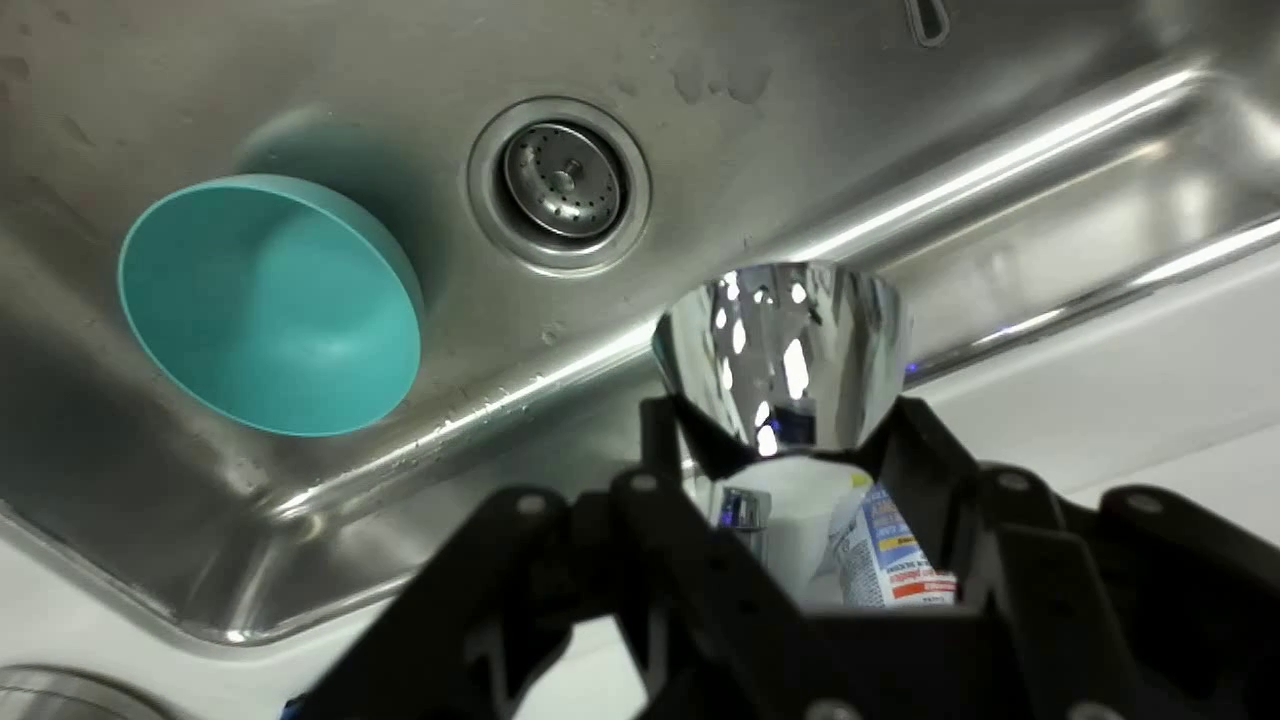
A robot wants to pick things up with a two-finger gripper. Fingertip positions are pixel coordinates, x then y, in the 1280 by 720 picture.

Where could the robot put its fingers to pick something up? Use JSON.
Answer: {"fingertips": [[257, 139], [281, 249]]}

